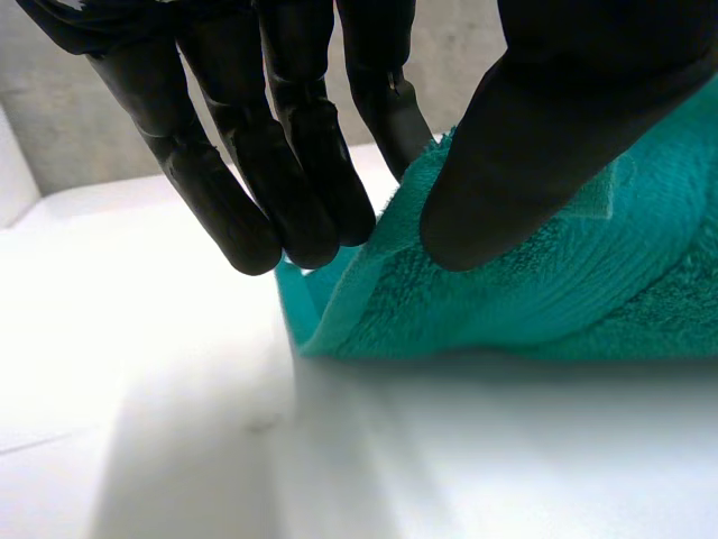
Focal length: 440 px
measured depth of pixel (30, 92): 0.574 m
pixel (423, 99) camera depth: 0.757 m
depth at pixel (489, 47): 0.744 m
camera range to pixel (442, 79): 0.748 m
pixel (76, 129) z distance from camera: 0.609 m
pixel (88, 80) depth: 0.580 m
